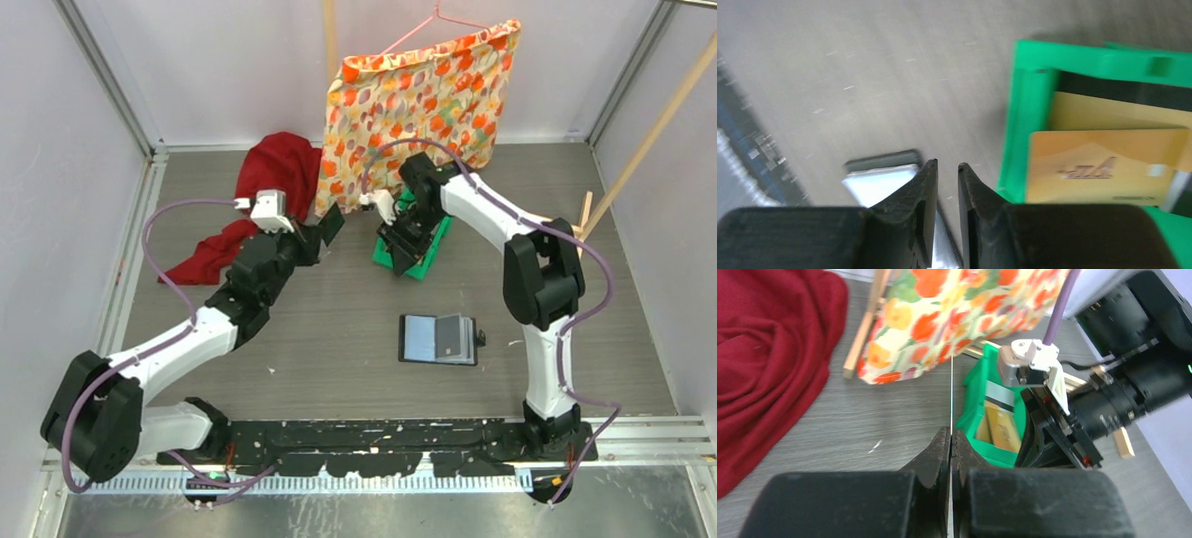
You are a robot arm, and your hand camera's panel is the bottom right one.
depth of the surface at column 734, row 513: 231 mm.
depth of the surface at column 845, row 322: 388 mm.
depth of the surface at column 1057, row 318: 188 mm.
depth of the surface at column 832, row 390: 331 mm.
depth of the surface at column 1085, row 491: 32 mm.
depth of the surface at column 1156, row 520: 487 mm.
